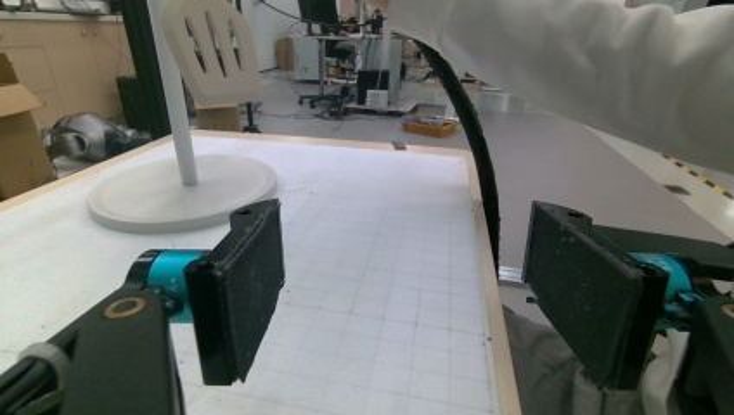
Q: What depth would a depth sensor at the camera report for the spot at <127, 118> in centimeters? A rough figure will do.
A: Estimated at 290 cm.
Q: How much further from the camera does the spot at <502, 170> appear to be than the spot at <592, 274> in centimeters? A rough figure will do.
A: Close to 251 cm.
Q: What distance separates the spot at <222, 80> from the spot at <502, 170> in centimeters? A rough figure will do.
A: I get 251 cm.
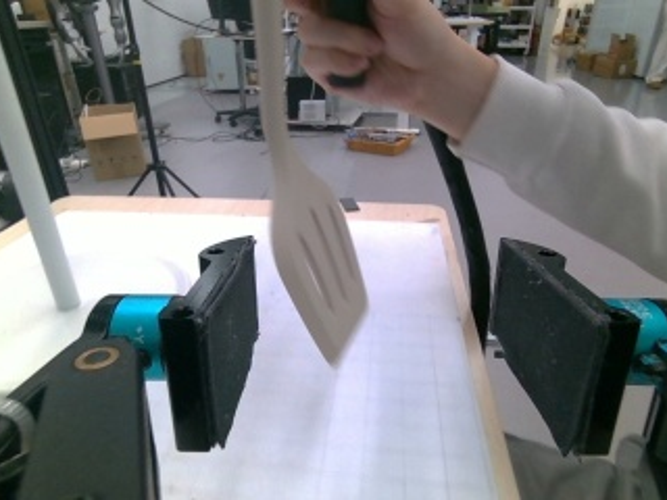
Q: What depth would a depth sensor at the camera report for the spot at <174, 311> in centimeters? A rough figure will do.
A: Estimated at 8 cm.
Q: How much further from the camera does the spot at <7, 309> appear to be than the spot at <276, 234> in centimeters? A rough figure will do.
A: Close to 19 cm.
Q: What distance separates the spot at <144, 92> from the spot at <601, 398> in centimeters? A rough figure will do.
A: I get 187 cm.
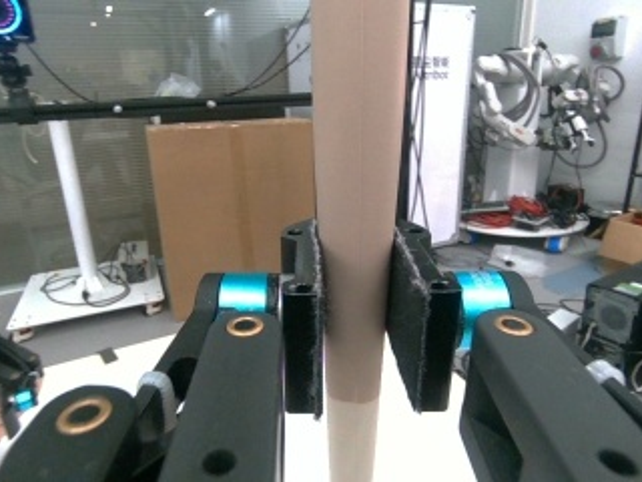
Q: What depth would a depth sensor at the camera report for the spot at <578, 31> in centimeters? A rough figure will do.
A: Estimated at 292 cm.
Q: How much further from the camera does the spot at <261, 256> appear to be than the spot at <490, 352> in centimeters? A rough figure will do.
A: Close to 198 cm.
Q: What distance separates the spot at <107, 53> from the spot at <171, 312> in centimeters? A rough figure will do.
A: I get 140 cm.
